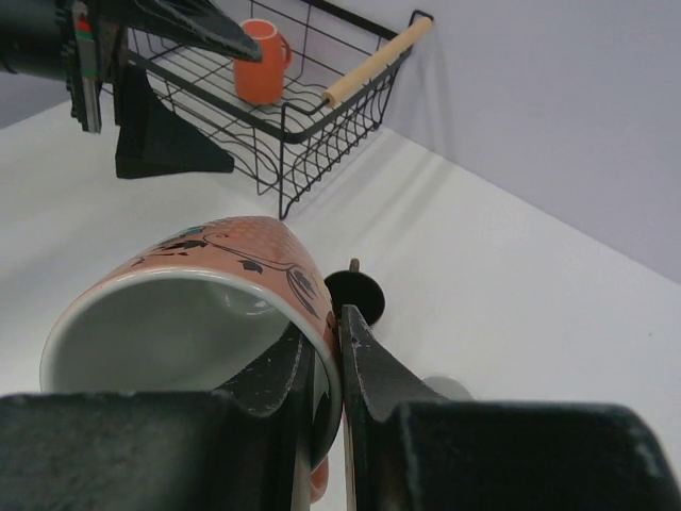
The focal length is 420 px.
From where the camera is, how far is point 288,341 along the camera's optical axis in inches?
4.23

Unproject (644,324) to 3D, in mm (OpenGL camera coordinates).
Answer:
(407, -87, -552)

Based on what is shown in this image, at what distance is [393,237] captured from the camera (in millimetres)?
578

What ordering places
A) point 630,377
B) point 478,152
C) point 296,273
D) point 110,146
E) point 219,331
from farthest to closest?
point 478,152 > point 110,146 > point 630,377 > point 219,331 > point 296,273

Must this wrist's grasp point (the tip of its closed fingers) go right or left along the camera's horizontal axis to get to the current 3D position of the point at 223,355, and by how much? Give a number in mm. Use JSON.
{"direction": "left", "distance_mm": 49}

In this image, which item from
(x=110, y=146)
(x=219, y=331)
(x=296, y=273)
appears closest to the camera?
(x=296, y=273)

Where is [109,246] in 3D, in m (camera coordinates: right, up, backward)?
(-0.279, 0.015, -0.500)

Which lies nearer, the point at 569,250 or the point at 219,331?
the point at 219,331

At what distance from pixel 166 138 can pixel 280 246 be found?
0.643 feet

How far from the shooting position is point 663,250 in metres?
0.586

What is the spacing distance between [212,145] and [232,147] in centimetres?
34.6

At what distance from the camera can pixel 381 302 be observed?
0.414 meters

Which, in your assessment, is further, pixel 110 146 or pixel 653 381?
pixel 110 146

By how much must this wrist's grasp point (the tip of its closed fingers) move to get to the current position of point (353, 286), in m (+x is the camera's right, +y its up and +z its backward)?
(0.018, -0.009, -0.288)

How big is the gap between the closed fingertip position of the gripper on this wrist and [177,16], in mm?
172

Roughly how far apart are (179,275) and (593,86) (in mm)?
582

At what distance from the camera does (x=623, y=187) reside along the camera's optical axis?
0.565 meters

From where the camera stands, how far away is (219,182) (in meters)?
0.591

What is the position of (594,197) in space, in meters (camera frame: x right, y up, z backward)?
(0.366, 0.089, -0.596)

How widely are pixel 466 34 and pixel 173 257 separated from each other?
1.908ft

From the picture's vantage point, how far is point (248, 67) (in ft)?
2.080

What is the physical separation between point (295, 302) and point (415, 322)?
0.405 meters

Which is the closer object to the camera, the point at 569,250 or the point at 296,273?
the point at 296,273

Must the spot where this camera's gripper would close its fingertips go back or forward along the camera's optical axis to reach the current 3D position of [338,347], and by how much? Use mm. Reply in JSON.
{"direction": "back", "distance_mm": 27}

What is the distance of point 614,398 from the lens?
0.480m

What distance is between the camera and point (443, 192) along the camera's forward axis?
649 mm

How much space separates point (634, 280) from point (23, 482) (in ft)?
2.375
